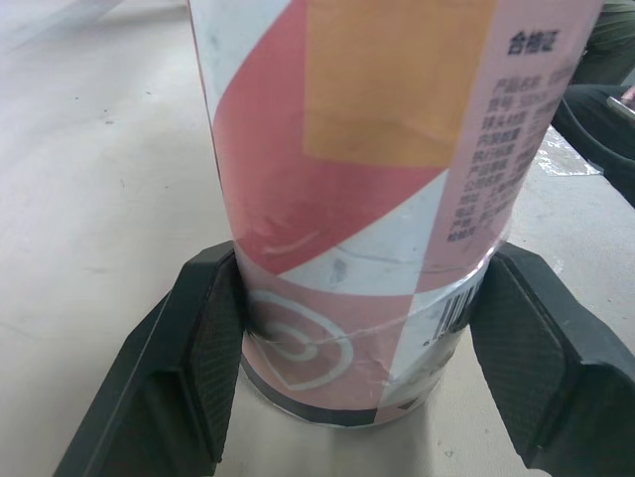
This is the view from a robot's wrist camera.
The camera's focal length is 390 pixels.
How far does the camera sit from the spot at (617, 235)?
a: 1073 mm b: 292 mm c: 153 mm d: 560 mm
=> c
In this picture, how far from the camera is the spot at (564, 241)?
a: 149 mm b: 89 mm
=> a
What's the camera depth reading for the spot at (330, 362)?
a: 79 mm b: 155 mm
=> a
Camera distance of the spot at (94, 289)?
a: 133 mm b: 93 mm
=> a
